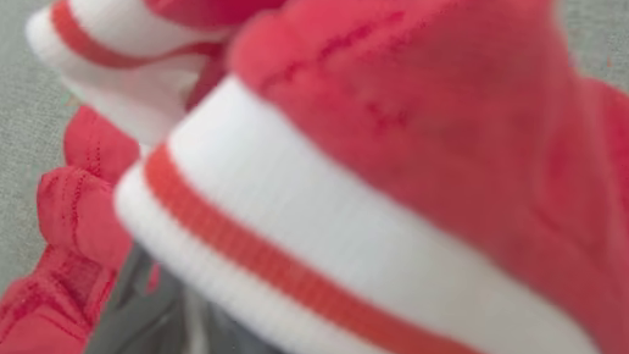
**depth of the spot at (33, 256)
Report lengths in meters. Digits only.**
0.251

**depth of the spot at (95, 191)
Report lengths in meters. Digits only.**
0.241

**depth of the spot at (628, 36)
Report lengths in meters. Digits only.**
0.234

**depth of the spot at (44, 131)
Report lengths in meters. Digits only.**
0.286

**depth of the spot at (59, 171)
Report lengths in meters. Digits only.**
0.253

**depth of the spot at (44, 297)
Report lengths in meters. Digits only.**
0.230

